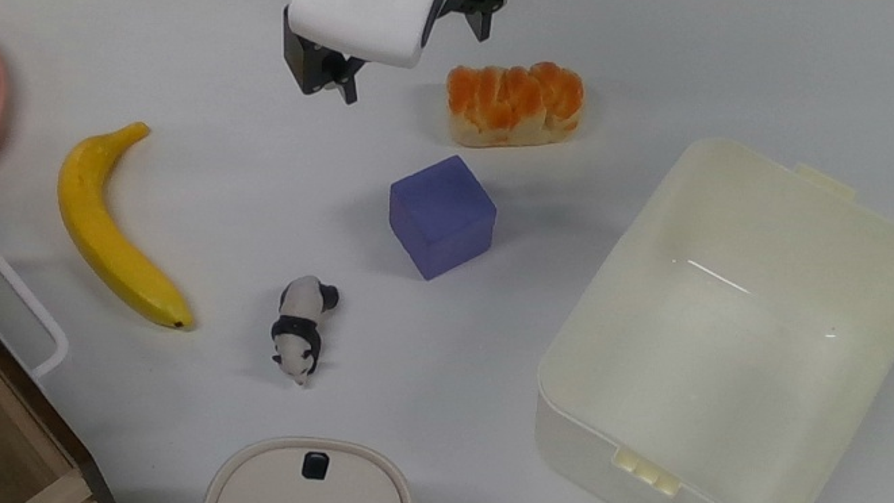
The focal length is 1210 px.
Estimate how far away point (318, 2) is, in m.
0.547
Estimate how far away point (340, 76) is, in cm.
69.9
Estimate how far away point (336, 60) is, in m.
0.700
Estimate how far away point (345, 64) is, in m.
0.691
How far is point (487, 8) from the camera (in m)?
0.713
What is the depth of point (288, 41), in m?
0.678
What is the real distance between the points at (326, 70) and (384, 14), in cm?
15.8
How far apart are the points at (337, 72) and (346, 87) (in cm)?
2.5
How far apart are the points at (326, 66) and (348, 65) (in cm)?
1.3
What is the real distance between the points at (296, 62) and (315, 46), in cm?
4.8
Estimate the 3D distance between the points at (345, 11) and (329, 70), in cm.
15.6
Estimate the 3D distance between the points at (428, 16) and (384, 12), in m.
0.020
